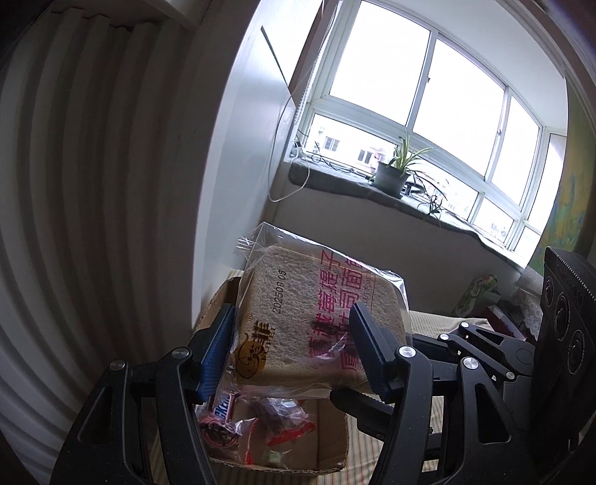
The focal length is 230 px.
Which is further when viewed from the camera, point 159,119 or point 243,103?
point 243,103

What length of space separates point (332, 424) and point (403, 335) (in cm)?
15.2

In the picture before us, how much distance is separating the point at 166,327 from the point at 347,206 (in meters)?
0.717

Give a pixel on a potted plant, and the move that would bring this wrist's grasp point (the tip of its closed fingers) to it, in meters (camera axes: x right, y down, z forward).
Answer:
(391,172), offset (0.385, -0.335, 0.681)

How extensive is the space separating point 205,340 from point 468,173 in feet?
6.669

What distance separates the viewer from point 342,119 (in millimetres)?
1315

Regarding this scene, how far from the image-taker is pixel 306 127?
1.347 m

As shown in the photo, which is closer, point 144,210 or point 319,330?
point 319,330

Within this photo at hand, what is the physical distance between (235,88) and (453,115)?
1881 millimetres

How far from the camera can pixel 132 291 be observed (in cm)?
21.7

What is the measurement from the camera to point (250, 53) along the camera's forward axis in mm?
136

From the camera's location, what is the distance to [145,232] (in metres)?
0.180

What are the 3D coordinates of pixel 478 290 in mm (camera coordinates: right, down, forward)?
(944, 212, 877)

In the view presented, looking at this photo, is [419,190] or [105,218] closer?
[105,218]

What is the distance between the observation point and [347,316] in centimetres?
11.4

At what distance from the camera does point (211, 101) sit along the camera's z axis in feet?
0.425

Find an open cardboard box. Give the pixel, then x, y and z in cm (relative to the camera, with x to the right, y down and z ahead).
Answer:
(328,440), at (3.6, 20.2, 17.7)

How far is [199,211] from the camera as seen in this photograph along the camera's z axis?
0.558 feet

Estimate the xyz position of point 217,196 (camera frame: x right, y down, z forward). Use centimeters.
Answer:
(-8.1, -5.6, 23.0)
